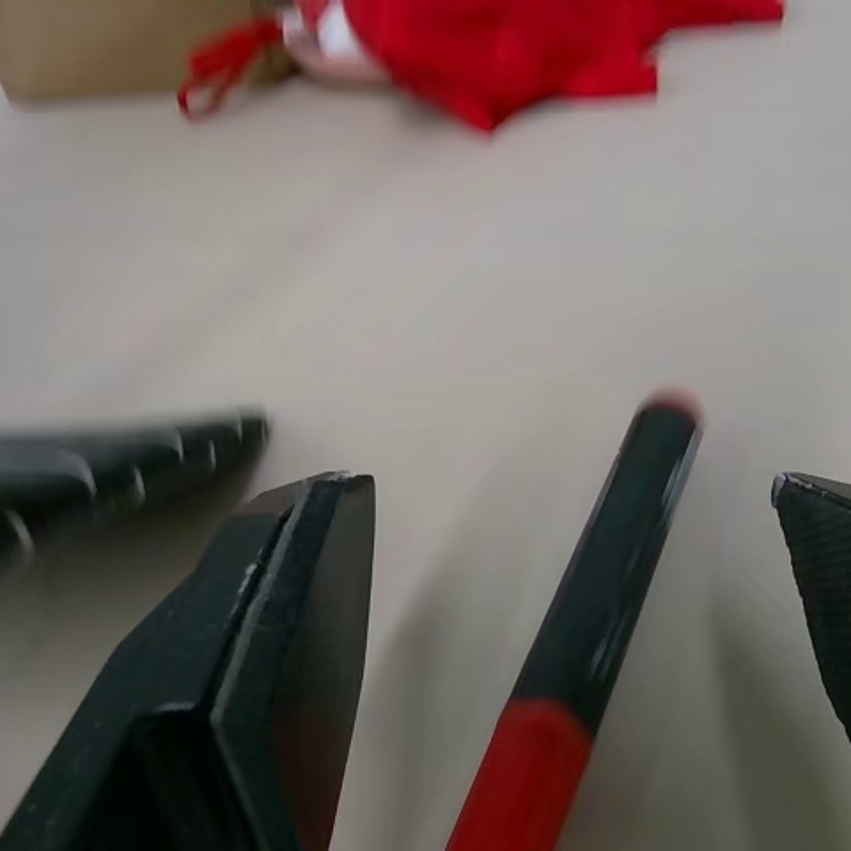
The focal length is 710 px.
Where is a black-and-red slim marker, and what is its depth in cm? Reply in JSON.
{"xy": [534, 761], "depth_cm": 11.1}
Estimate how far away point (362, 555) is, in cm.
9.8
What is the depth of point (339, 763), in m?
0.076
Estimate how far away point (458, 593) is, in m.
0.154
